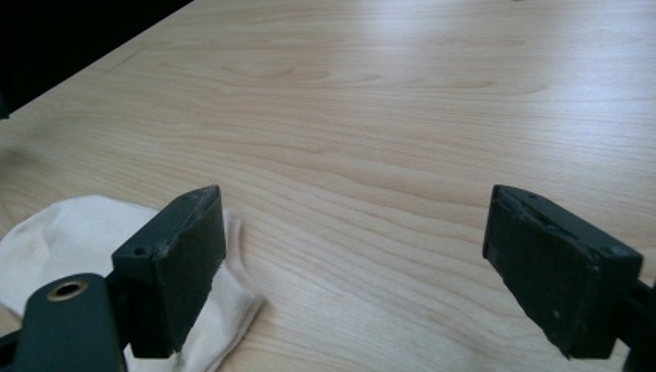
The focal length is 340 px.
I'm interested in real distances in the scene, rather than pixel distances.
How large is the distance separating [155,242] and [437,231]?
0.132 m

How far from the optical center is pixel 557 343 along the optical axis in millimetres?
69

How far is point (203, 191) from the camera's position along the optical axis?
0.093m

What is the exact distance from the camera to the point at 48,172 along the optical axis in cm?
30.3

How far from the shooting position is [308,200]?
0.200 m

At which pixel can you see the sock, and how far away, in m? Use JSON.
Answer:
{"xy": [76, 239], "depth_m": 0.216}

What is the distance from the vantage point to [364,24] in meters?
0.356

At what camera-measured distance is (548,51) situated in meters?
0.243

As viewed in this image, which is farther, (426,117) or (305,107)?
(305,107)

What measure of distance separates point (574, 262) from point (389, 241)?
4.17 inches

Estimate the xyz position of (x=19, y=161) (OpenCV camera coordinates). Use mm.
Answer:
(-309, -24, 335)

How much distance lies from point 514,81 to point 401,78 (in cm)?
8.0

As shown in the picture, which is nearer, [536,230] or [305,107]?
[536,230]

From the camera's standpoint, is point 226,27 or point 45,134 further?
point 226,27

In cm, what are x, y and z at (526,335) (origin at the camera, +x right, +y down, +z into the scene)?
(7.5, 5.6, 12.5)

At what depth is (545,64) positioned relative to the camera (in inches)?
9.20

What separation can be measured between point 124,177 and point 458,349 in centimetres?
26.3

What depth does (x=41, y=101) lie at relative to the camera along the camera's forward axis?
44.3cm
